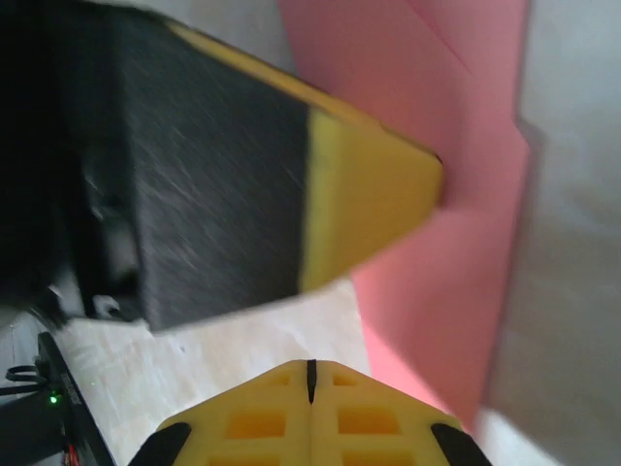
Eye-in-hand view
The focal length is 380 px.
which is deeper the spot at (x=159, y=130) or the spot at (x=464, y=233)
Tell me briefly.
Answer:
The farther one is the spot at (x=464, y=233).
which is deeper the spot at (x=253, y=267) or the spot at (x=414, y=382)
Tell me briefly.
Answer:
The farther one is the spot at (x=414, y=382).
which is deeper the spot at (x=279, y=339) or the spot at (x=251, y=188)
Tell me briefly.
Answer:
The farther one is the spot at (x=279, y=339).
How distant is the spot at (x=159, y=130) from the spot at (x=464, y=233)? Roughly is fine. Tell me briefly.
Answer:
It's about 70 millimeters.
What distance separates the spot at (x=352, y=426) from the camera? Roughly is fine. Tell me briefly.
Answer:
That's 72 millimeters.
how far the spot at (x=251, y=188) from the spot at (x=279, y=339)
Roughly is fine. Tell me briefly.
Answer:
Best guess: 93 millimeters.
